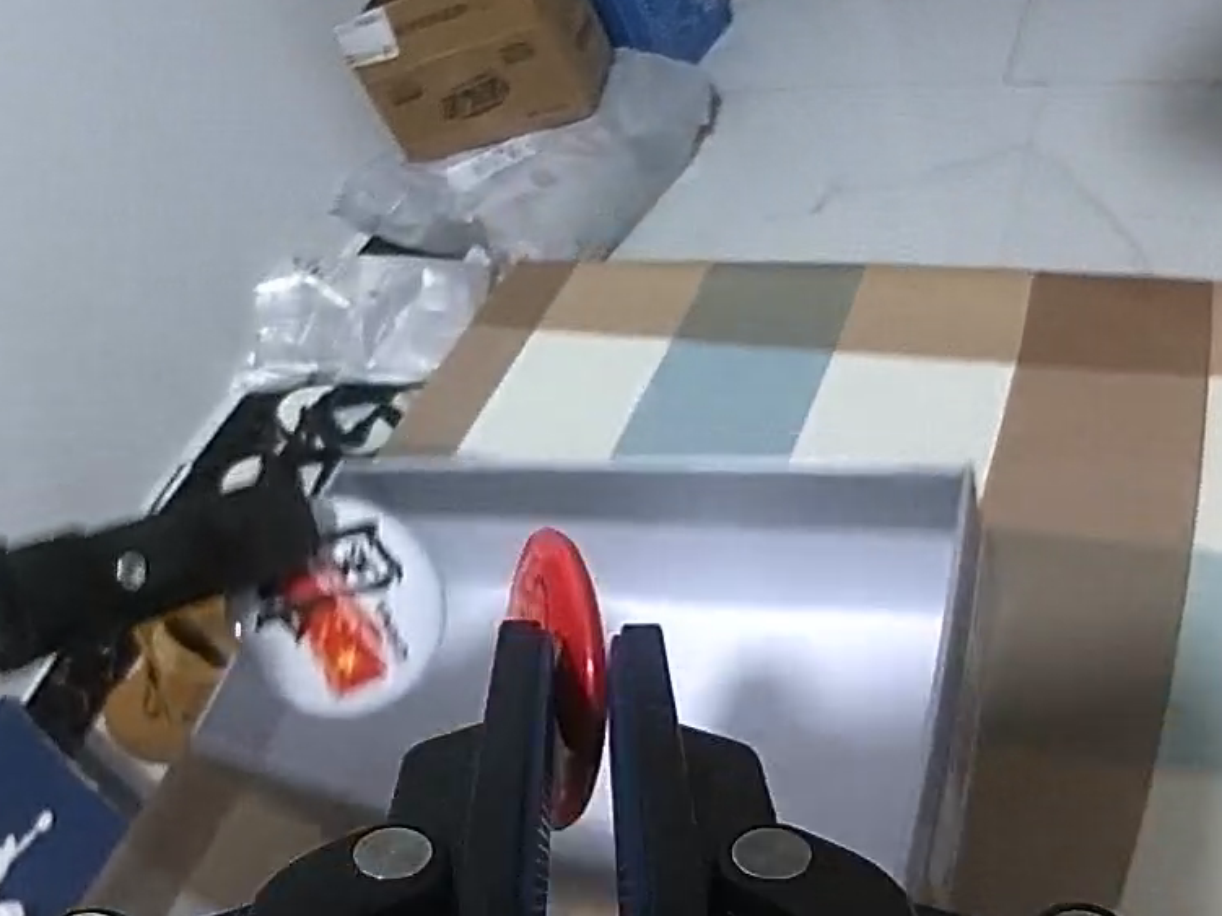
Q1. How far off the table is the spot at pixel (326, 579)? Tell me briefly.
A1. The spot at pixel (326, 579) is 11.1 cm above the table.

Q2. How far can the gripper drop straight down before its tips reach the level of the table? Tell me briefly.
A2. To bring its tips level with the table, the hand must descend 12.4 cm.

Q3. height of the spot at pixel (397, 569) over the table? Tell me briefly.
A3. The spot at pixel (397, 569) is 10.3 cm above the table.

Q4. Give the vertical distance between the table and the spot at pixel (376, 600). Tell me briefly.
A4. The spot at pixel (376, 600) is 10.4 cm above the table.

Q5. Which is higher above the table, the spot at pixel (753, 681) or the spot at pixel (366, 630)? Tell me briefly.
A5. The one that's higher is the spot at pixel (366, 630).

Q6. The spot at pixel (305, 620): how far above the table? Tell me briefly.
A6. Relative to the table, the height of the spot at pixel (305, 620) is 11.1 cm.

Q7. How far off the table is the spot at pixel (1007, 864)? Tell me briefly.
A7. The spot at pixel (1007, 864) is 0.0 cm above the table.

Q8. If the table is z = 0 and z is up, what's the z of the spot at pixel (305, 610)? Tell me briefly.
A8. The spot at pixel (305, 610) is 11.1 cm above the table.

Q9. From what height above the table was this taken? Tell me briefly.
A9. The camera is 23.1 cm above the table.

